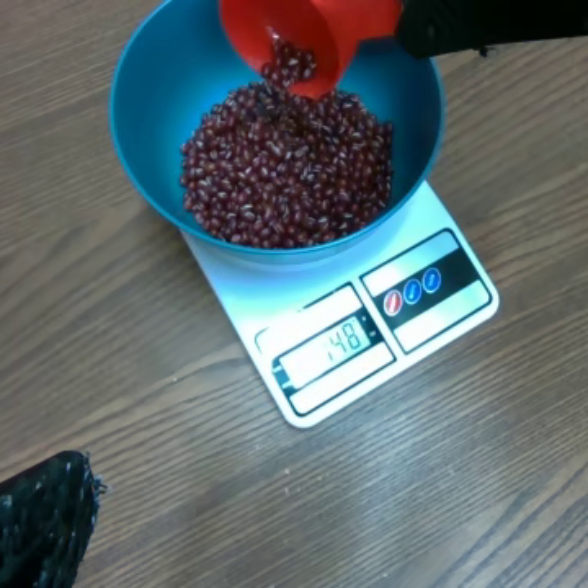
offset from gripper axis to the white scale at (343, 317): Left: 0.6 centimetres / down: 8.1 centimetres.
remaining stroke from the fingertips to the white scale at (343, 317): 21.2 centimetres.
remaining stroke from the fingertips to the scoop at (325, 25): 18.7 centimetres.
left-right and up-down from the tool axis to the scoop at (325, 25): Left: 1.2 centimetres / up: 7.7 centimetres.
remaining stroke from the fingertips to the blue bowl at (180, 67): 26.0 centimetres.
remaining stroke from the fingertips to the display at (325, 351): 19.9 centimetres.
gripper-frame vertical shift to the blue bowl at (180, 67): Up: 5.6 centimetres.
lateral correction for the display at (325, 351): Left.
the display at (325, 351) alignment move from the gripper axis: Left: 1.7 centimetres / down: 9.7 centimetres.
